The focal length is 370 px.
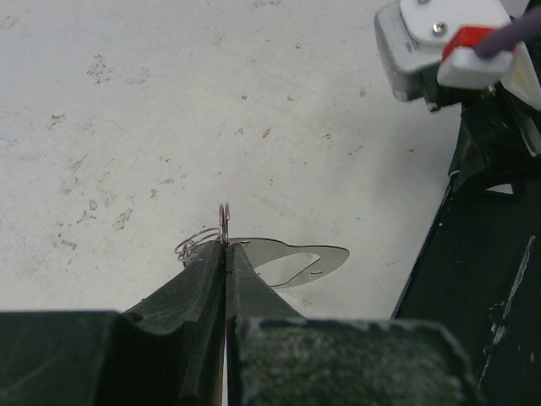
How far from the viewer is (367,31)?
1.215ft

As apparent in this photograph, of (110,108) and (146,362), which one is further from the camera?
(110,108)

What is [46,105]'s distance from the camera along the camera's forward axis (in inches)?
13.81

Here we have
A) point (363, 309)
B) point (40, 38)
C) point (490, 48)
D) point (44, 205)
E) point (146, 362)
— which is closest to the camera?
point (146, 362)

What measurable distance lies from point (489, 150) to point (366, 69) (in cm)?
18.2

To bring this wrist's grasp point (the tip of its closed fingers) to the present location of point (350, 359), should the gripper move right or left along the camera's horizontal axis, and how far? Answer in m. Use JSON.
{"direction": "right", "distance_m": 0.025}

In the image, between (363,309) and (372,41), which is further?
(372,41)

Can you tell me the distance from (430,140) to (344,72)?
101 millimetres

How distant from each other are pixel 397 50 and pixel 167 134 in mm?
230

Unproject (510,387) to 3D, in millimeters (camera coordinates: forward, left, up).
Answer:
(257, -161, -124)

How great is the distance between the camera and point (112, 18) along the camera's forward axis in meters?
0.39

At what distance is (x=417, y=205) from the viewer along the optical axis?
305mm

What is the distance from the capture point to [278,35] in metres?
0.37

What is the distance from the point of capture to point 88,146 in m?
0.33

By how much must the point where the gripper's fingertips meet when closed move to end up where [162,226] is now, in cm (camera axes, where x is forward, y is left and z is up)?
(15.4, 7.3, -0.1)

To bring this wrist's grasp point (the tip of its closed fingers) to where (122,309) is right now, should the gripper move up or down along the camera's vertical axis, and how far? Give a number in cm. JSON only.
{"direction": "down", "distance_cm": 6.6}

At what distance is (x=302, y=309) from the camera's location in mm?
278

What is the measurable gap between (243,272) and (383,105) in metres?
0.28

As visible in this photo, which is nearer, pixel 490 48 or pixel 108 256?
pixel 490 48

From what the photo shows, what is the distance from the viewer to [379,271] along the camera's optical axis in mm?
287

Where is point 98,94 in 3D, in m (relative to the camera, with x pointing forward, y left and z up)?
(0.353, 0.173, 0.109)

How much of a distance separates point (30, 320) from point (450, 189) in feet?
1.07

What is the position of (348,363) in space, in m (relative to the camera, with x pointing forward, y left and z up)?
(0.031, -0.006, -0.013)

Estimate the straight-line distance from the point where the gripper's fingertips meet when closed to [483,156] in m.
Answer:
0.16

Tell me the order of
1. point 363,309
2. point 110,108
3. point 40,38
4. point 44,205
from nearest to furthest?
point 363,309 → point 44,205 → point 110,108 → point 40,38

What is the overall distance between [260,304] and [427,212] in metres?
0.26

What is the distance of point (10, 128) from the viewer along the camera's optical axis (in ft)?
1.12
